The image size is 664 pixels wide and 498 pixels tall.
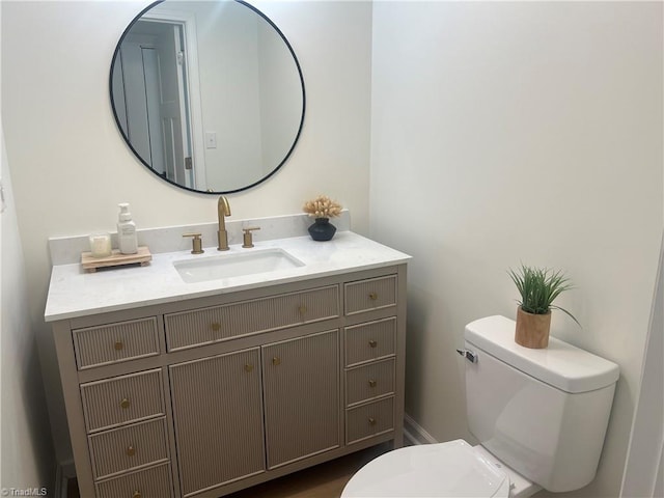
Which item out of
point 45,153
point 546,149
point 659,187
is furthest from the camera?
point 45,153

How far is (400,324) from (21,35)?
1.66 meters

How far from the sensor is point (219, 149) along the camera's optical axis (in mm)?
2004

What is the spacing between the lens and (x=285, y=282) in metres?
1.65

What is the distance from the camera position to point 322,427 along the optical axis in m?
1.88

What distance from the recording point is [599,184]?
4.31 feet

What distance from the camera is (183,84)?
189 cm

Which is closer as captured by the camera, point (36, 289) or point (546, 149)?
point (546, 149)

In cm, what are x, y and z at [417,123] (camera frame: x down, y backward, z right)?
(-50, -197, 34)

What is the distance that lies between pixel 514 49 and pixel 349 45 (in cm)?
84

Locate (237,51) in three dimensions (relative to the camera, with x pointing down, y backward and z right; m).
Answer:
(-0.79, -1.97, -0.38)

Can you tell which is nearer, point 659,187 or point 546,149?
point 659,187

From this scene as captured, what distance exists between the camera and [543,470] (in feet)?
4.45

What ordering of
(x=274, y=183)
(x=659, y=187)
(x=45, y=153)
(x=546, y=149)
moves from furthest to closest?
(x=274, y=183) > (x=45, y=153) > (x=546, y=149) > (x=659, y=187)

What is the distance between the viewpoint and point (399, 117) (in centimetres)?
207

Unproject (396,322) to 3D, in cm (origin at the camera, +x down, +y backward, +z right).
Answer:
(28, -193, 25)

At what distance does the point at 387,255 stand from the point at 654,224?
0.89 metres

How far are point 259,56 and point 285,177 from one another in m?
0.50

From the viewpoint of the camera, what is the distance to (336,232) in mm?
2260

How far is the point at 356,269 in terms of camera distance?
1761 millimetres

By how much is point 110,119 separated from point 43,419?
111 cm

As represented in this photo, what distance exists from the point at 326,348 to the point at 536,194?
2.90ft
